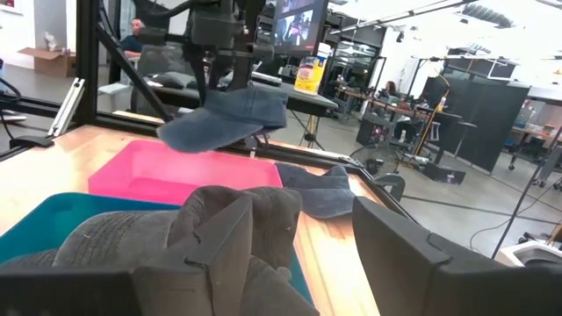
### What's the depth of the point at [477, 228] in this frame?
106.2 in.

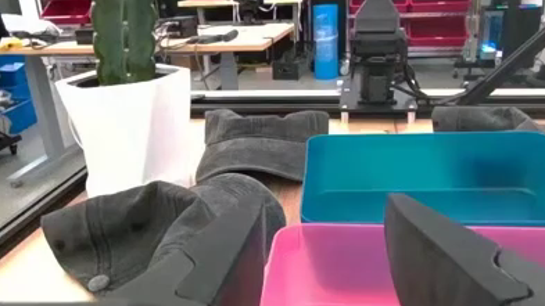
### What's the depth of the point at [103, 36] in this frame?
18.5 in.

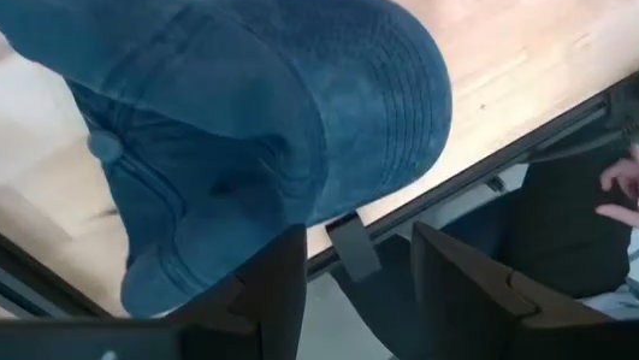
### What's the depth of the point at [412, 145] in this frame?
9.3 in.

